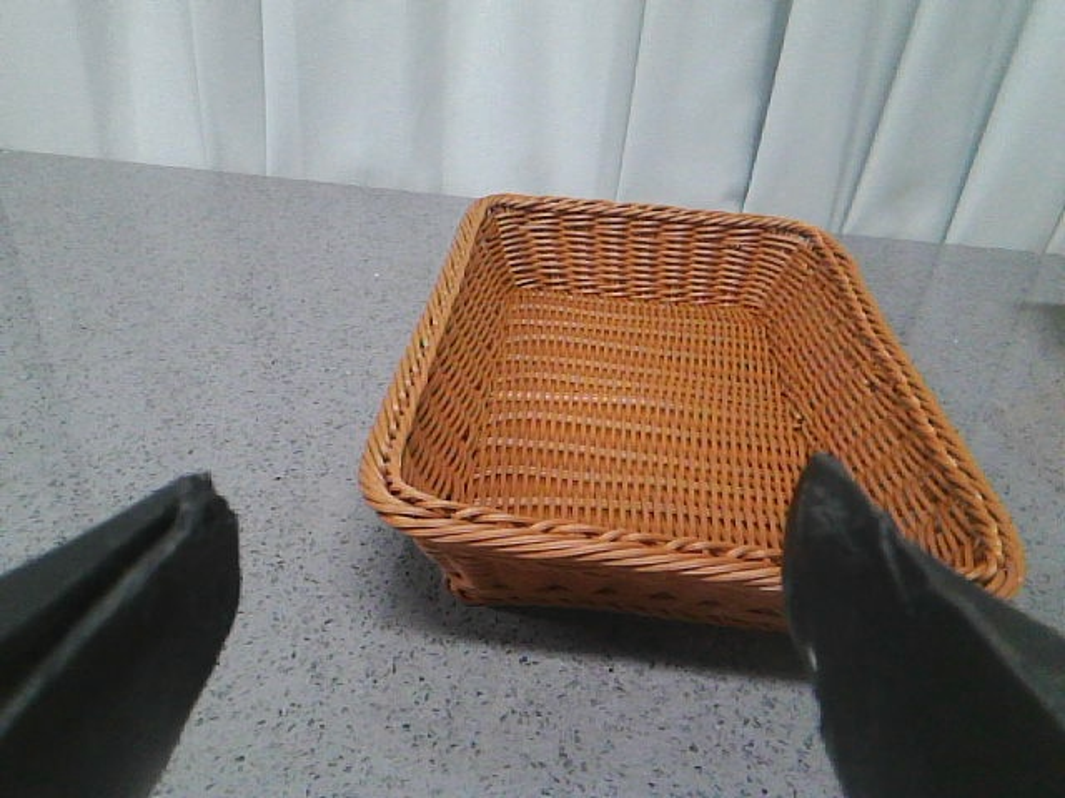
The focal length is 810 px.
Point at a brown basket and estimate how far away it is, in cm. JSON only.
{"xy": [623, 381], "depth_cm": 47.0}
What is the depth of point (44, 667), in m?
0.067
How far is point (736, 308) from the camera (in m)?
0.562
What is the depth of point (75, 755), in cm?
7.1
